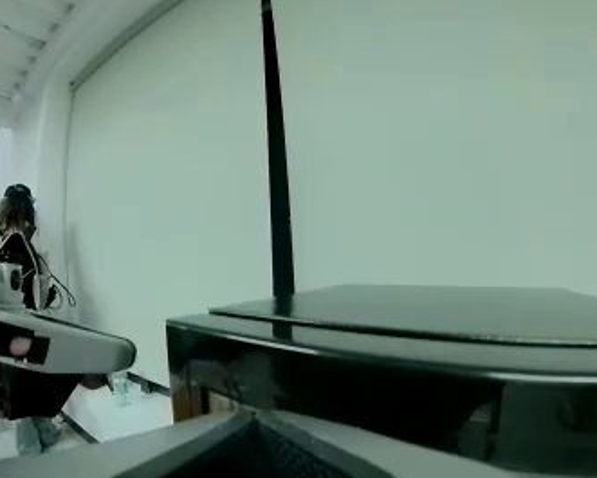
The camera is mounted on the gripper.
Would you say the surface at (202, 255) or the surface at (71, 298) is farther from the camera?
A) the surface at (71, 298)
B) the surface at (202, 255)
A
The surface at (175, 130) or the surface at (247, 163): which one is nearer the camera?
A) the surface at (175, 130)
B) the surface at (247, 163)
B
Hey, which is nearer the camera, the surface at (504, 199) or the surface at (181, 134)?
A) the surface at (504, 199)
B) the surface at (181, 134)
A
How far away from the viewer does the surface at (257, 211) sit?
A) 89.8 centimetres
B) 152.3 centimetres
A
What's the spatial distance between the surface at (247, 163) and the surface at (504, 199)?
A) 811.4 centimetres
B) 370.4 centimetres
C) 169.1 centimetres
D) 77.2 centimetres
D
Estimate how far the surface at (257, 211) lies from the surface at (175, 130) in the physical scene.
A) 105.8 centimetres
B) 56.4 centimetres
B
